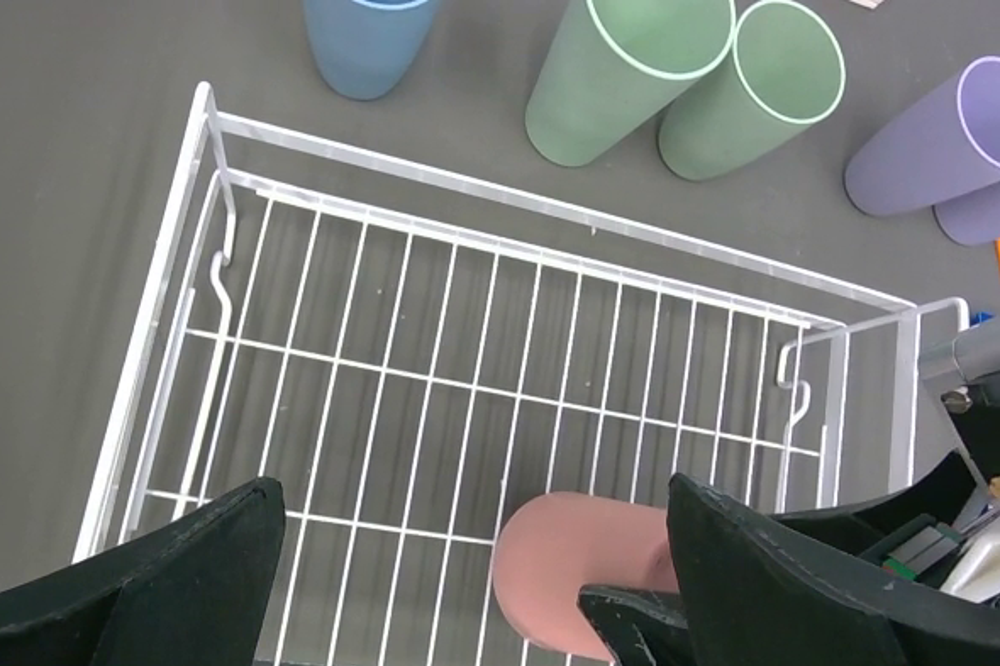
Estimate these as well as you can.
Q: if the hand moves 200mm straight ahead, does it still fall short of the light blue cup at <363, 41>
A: yes
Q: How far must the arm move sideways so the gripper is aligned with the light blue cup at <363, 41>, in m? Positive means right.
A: -0.060
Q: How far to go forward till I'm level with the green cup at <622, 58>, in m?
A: 0.264
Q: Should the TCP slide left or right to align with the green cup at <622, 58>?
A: right
